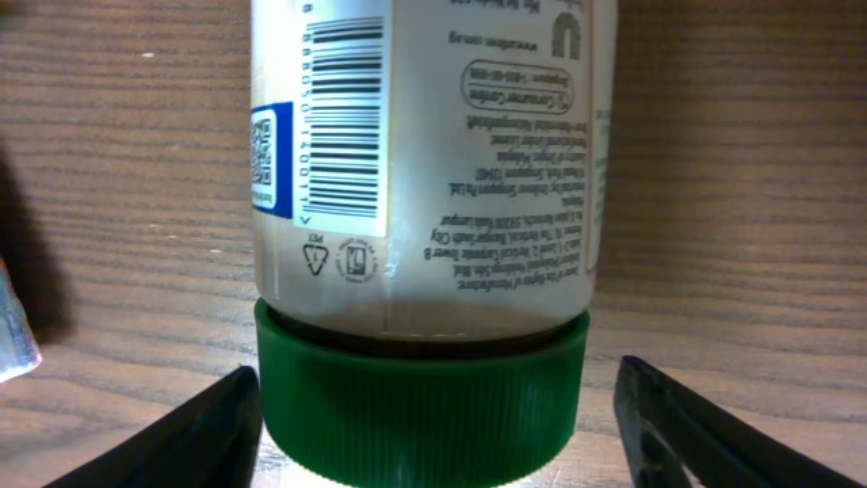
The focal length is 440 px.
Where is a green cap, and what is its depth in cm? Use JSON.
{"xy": [384, 422], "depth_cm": 6.5}
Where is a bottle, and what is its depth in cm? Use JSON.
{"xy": [431, 121], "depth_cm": 5.8}
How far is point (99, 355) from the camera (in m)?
0.135
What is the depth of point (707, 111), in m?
0.118
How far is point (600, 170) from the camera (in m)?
0.074
